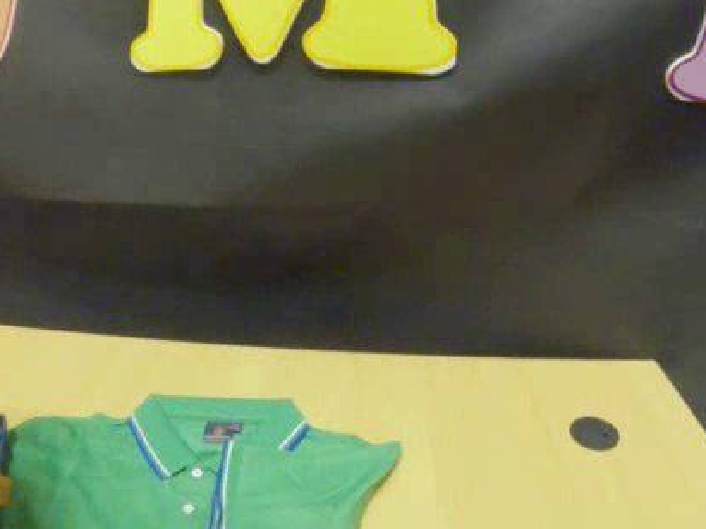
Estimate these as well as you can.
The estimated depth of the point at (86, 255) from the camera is 25.3 in.
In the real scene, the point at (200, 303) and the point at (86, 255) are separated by 6.5 in, point to point.
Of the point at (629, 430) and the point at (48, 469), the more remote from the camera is the point at (629, 430).
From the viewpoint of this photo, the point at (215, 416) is 19.9 in away.
